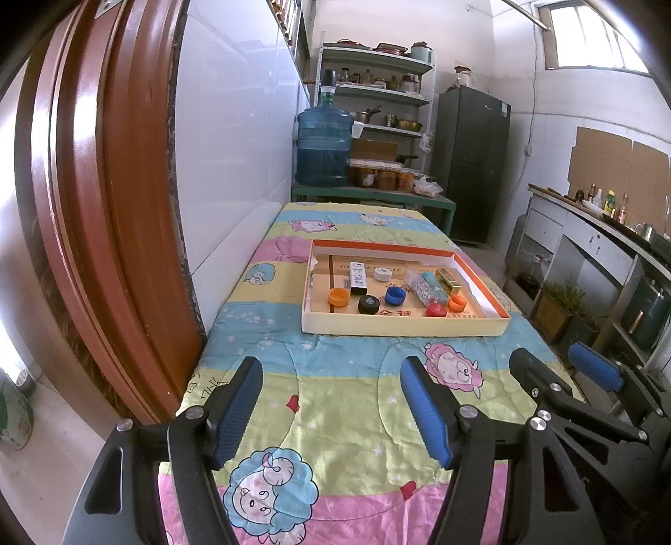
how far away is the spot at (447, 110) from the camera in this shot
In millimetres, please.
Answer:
The spot at (447, 110) sits about 1637 mm away.
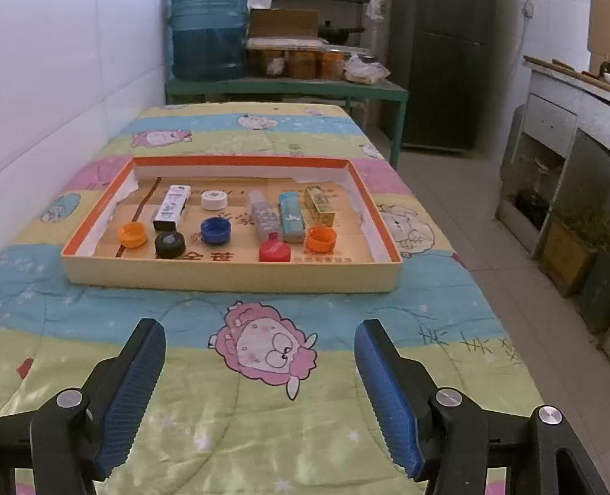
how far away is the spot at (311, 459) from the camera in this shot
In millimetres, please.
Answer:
The spot at (311, 459) sits about 189 mm away.
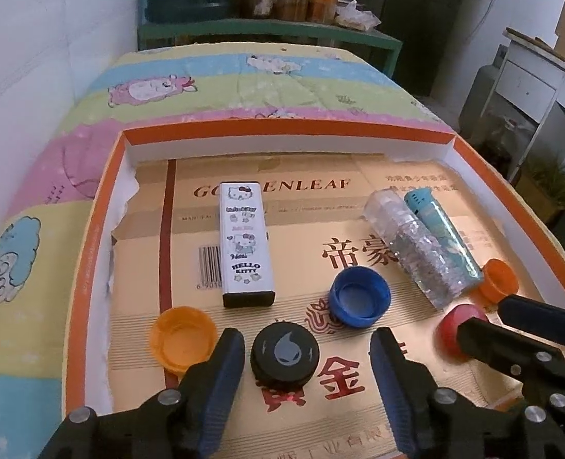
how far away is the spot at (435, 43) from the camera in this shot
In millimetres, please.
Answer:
The spot at (435, 43) sits about 1704 mm away.
